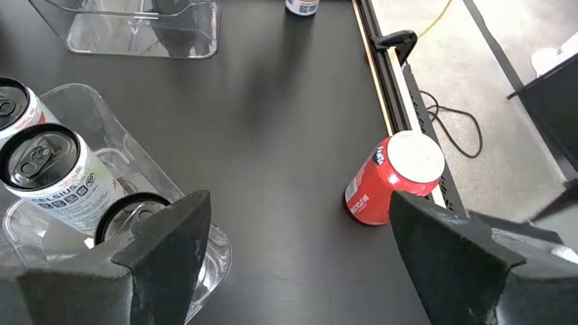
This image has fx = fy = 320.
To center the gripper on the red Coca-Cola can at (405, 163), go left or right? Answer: My answer: right.
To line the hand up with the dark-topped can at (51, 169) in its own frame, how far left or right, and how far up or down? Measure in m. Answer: To center the dark-topped can at (51, 169) on the tool axis, the gripper moves 0.165 metres left and 0.035 metres down.
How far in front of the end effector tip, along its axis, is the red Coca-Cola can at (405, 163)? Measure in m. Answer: 0.167 metres or so.
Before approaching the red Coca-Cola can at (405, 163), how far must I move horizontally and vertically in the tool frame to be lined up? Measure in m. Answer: It's 0.112 metres right and 0.056 metres down in the gripper's frame.
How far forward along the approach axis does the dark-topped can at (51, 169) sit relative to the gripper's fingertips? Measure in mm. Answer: 105 millimetres ahead.
